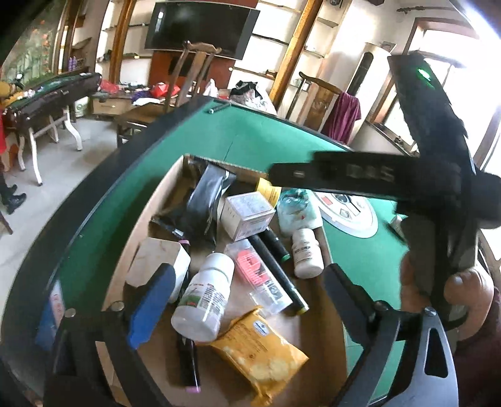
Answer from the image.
Is the small white bottle wider than 8 cm in width? True or false? Answer: False
Horizontally in the photo, is the path from the yellow packet to the cardboard box at (147, 219) to the right or to the left? Answer: left
To get to the cardboard box at (147, 219), must the small white bottle move right or left in the picture? Answer: left
If you use the green label as a reference, is the small white bottle on the left or the right in the photo? Answer: right
Relative to the photo, should the yellow packet be pushed down or up so it arrives at the cardboard box at (147, 219)? Answer: up
From where the camera sits, is the yellow packet farther or closer than the small white bottle? Answer: closer
The cardboard box at (147, 219) is fixed in place. Closer to the camera or farther from it: which way does the yellow packet have to go to reach it? Answer: farther
